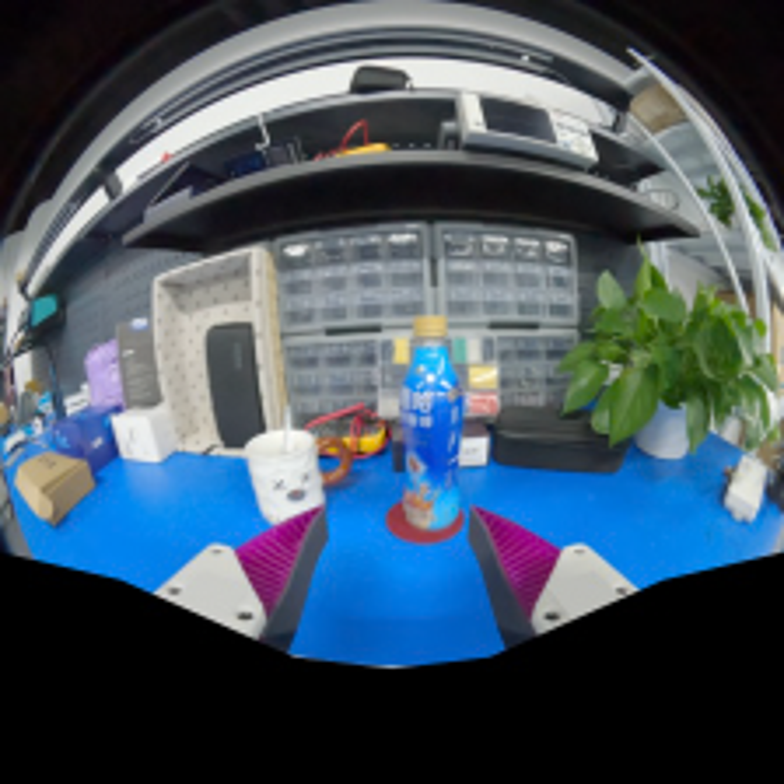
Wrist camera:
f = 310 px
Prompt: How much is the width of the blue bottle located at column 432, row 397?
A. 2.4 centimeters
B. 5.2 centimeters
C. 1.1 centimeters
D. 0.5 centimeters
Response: B.

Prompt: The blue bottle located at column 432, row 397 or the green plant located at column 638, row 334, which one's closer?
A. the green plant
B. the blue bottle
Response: B.

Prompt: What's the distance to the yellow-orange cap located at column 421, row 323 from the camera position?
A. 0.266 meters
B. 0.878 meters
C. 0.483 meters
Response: A.

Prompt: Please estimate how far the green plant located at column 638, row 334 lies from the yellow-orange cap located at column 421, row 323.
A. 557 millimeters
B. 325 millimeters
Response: B.

